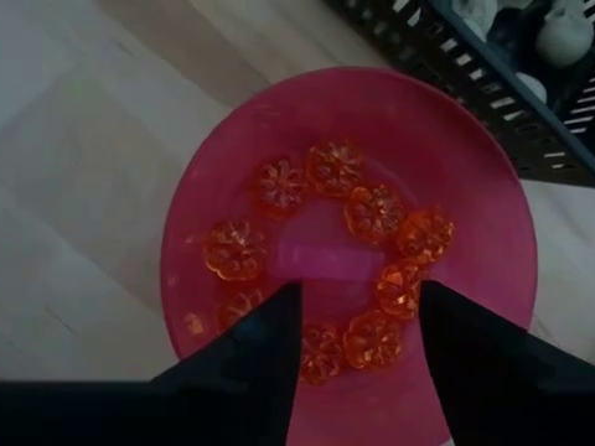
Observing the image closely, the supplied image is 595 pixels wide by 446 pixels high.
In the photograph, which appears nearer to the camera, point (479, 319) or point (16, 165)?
point (479, 319)

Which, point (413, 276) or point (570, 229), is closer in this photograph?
point (413, 276)

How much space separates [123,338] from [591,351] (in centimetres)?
20.9

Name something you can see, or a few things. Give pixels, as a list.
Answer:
- pink bowl (202, 212)

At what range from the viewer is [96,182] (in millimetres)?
146

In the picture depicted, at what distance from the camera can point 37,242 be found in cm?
14.1

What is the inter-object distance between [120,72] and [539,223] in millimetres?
189

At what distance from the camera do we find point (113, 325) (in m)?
0.14

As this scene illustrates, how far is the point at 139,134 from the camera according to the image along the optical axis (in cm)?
14.9

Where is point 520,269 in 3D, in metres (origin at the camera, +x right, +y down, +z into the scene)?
(0.074, 0.016, 0.130)

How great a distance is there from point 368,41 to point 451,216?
83mm

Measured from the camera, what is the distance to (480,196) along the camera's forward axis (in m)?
0.13

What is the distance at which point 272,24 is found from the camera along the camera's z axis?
16.1 cm

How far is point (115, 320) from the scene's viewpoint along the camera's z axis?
145mm

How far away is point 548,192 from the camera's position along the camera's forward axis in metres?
0.18

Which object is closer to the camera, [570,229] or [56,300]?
[56,300]

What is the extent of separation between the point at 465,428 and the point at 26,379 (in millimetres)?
138

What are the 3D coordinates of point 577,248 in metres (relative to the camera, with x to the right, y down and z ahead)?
(0.136, 0.012, 0.187)
